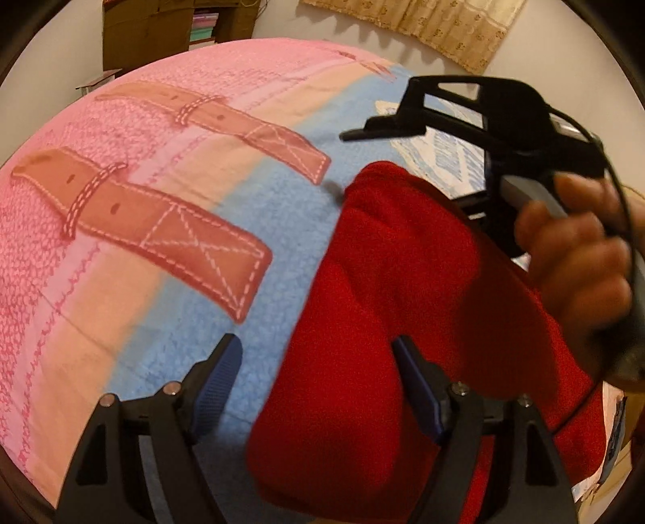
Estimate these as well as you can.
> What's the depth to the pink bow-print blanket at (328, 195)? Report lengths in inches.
Not visible
